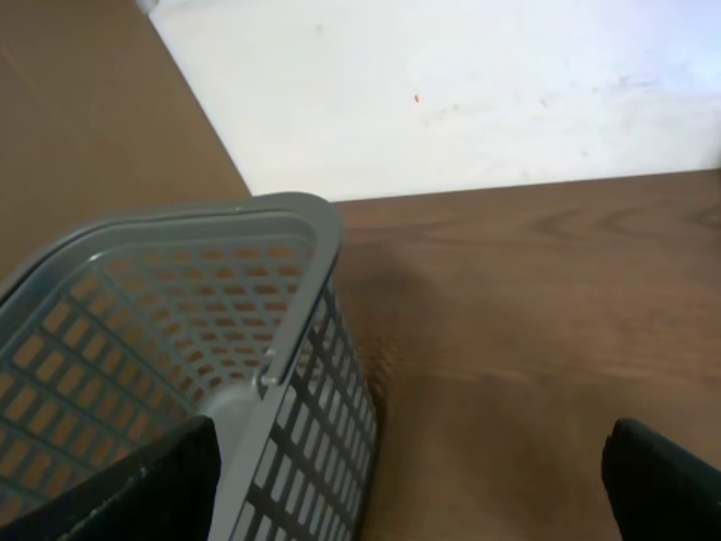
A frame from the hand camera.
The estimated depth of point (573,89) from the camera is 0.630 metres.
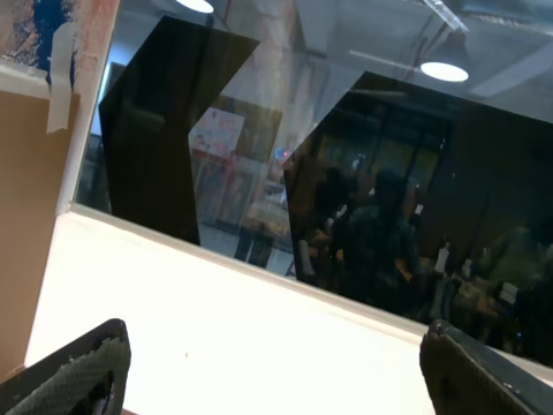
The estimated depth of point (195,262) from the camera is 0.748 metres.
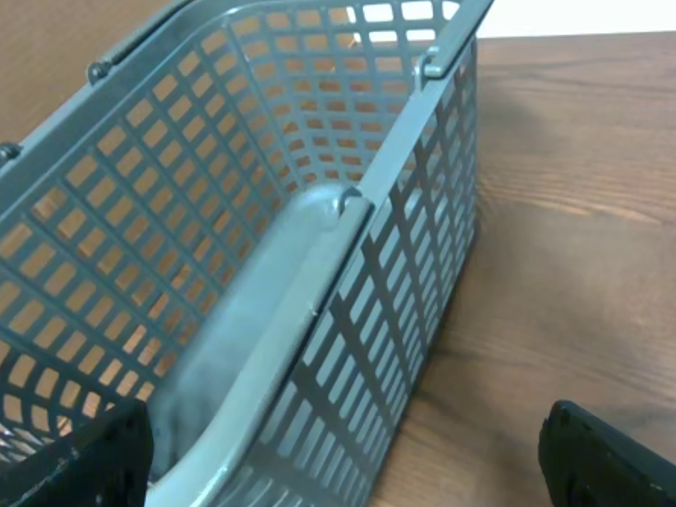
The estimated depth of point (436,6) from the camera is 0.373 metres.
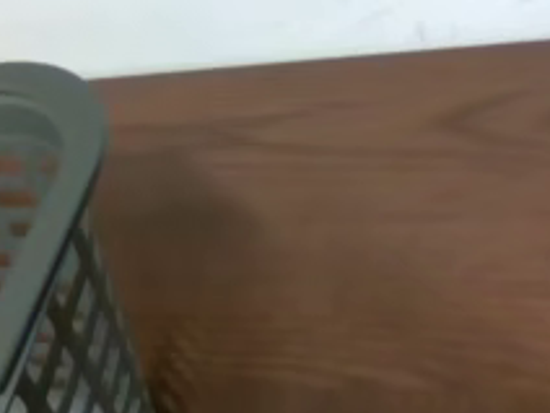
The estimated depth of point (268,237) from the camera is 0.663 metres.
